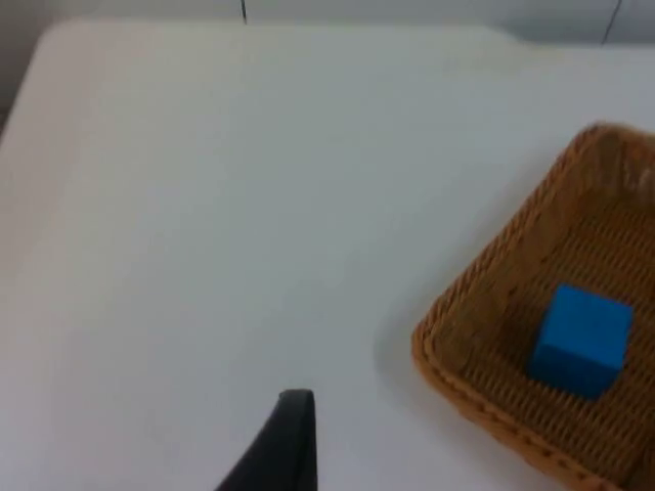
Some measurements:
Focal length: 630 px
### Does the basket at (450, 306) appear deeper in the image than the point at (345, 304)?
No.

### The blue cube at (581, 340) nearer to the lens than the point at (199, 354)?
Yes.

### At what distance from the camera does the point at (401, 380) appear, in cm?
46.3

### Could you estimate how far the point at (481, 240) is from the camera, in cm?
53.5

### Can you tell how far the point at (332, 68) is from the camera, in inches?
26.0

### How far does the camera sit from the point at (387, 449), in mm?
434

